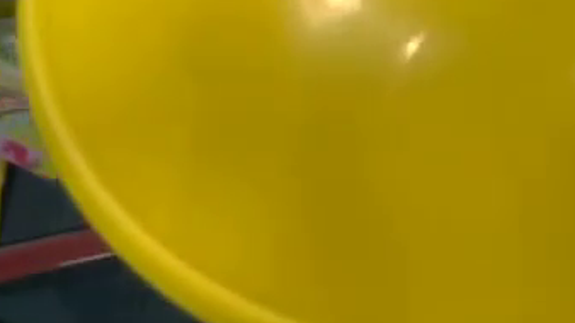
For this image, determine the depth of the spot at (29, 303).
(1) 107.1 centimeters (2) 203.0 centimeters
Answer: (1) 107.1 centimeters
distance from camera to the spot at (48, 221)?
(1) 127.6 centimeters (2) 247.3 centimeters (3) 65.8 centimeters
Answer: (3) 65.8 centimeters
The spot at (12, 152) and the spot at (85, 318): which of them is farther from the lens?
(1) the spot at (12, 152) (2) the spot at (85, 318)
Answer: (2) the spot at (85, 318)
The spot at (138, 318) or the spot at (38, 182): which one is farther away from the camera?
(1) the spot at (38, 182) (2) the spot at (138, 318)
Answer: (2) the spot at (138, 318)
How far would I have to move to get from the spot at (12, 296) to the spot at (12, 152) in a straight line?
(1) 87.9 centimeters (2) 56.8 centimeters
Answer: (2) 56.8 centimeters
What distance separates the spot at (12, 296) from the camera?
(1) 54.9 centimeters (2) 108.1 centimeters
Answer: (2) 108.1 centimeters
